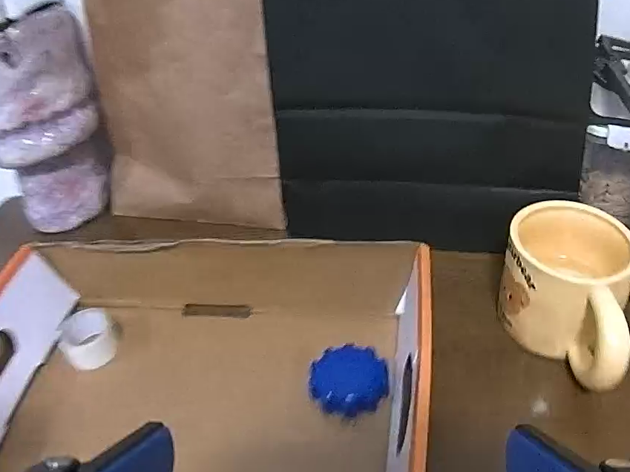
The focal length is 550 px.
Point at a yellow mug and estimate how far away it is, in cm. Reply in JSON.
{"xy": [593, 254], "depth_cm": 38.6}
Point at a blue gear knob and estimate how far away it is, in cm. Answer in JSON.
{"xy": [349, 378], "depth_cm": 35.6}
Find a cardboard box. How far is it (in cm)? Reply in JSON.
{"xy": [222, 325], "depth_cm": 42.5}
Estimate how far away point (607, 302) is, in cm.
31.6
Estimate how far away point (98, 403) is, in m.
0.372
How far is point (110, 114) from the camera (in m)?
0.520
